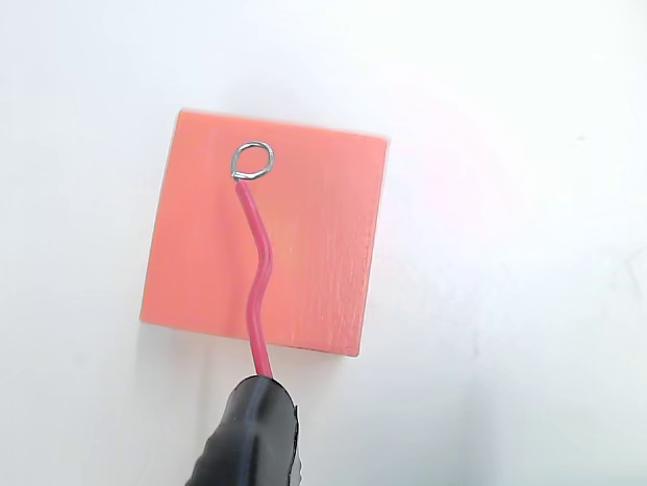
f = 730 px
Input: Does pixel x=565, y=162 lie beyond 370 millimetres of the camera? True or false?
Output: false
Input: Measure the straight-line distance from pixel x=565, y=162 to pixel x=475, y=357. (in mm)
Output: About 66 millimetres, straight-line.
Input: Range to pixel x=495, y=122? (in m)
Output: It's about 0.210 metres away.
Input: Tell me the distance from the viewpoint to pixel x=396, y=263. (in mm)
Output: It's 203 millimetres away.
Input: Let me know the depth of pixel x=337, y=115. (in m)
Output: I'd estimate 0.209 metres.
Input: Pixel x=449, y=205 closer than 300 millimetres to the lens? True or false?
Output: true
